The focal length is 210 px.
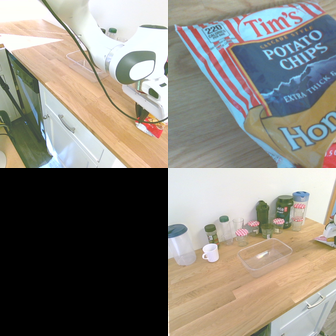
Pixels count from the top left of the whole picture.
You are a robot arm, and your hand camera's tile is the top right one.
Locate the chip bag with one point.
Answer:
[292,87]

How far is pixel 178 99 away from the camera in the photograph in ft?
0.588

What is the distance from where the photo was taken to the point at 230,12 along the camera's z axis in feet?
0.648

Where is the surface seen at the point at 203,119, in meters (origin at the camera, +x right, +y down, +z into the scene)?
(-0.041, 0.030, 0.181)

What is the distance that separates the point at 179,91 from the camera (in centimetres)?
18.0

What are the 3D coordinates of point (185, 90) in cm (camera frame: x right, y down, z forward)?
(-5.6, 0.5, 18.1)

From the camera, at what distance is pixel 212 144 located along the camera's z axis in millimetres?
180

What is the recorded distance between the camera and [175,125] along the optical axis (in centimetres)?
17.6

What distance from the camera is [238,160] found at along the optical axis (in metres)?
0.183

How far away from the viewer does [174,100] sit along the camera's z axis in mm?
178
